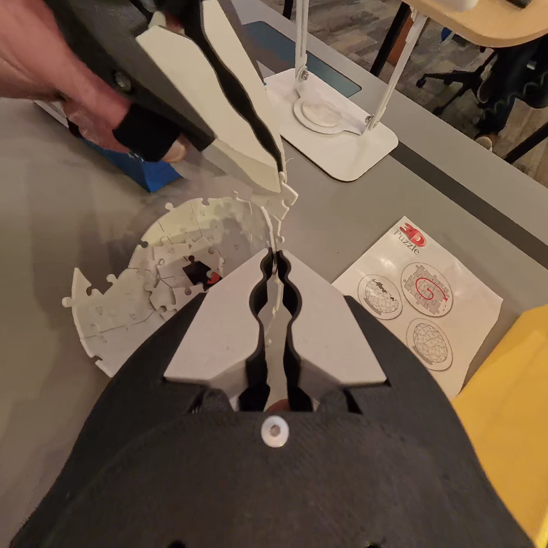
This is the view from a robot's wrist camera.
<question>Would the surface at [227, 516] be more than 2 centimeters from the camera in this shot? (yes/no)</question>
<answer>Yes.</answer>
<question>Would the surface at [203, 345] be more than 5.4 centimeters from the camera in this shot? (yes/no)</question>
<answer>Yes.</answer>
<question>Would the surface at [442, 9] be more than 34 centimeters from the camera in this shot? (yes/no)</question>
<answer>No.</answer>
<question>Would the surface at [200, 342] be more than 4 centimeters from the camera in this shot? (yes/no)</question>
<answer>Yes.</answer>
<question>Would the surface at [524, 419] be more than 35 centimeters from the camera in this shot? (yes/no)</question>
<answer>No.</answer>
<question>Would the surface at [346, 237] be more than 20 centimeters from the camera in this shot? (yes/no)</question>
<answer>Yes.</answer>
